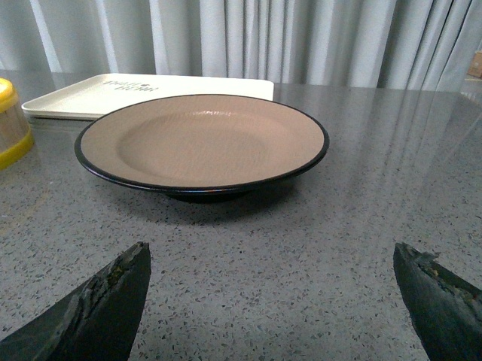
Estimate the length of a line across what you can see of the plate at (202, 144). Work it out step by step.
Real span ~ 20.1 cm
Opposite edges: (74, 148), (327, 148)
Apparent span = 327 - 74 = 253 px
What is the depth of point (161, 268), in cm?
19.3
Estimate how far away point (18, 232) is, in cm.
22.3
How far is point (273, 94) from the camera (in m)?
0.590
